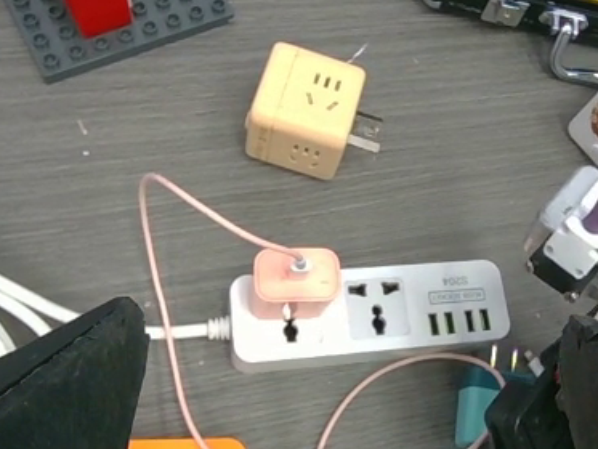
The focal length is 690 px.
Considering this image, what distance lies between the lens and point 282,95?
39.7 centimetres

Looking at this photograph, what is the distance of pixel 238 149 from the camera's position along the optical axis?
446 mm

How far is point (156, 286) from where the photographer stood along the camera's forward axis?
406 mm

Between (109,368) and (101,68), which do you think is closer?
(109,368)

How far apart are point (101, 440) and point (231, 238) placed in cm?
29.9

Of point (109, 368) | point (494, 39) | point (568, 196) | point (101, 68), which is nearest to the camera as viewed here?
point (109, 368)

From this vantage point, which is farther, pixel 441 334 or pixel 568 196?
pixel 441 334

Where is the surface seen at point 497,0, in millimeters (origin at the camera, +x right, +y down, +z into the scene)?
(138, -155, 472)

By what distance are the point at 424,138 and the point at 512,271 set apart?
0.11 meters

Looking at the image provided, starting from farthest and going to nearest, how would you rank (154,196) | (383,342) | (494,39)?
1. (494,39)
2. (154,196)
3. (383,342)

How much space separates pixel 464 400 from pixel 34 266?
25.5cm

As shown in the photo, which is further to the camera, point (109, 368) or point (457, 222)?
point (457, 222)

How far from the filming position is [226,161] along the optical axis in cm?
44.2

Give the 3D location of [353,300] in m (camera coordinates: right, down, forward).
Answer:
(0.031, 0.043, 0.387)

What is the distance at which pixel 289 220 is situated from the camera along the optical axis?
0.43 meters

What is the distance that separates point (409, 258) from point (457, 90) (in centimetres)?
13.3

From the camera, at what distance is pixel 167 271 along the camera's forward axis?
0.41 m

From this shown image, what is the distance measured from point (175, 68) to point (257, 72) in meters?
0.05

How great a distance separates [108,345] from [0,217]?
1.034 ft

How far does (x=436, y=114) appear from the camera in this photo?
0.47 m

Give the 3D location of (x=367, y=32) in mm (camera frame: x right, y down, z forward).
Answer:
(50, -136, 491)

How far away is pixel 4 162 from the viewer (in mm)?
425

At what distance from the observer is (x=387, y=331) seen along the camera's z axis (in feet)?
1.25
